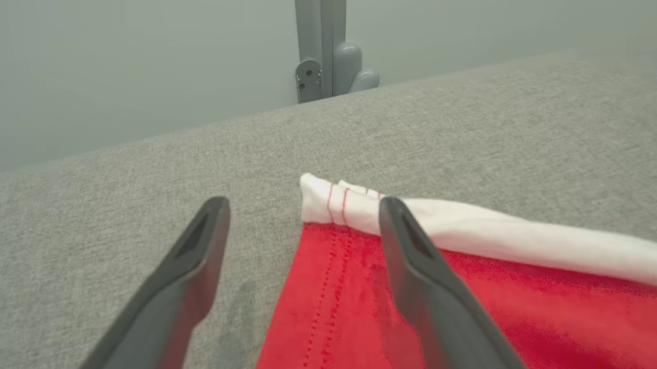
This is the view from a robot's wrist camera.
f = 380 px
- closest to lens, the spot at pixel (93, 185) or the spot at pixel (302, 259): the spot at pixel (302, 259)
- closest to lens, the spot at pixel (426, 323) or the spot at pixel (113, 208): the spot at pixel (426, 323)
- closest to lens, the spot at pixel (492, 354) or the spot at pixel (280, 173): the spot at pixel (492, 354)
